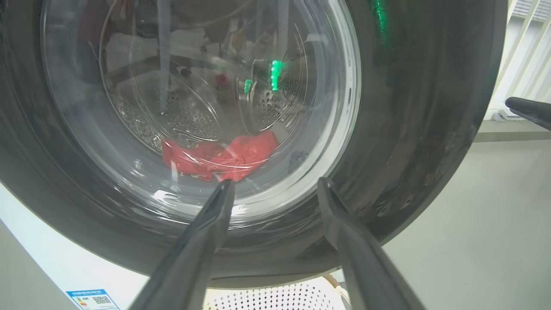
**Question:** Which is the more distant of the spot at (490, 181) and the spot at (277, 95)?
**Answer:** The spot at (490, 181).

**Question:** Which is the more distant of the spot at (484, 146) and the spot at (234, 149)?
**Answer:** The spot at (484, 146).

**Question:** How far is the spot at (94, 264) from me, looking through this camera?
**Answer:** 34.0 cm.

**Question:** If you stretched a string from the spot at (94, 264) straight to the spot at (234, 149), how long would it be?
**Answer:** 30.6 cm.

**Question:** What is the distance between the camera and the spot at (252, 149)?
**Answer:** 35.0 cm.

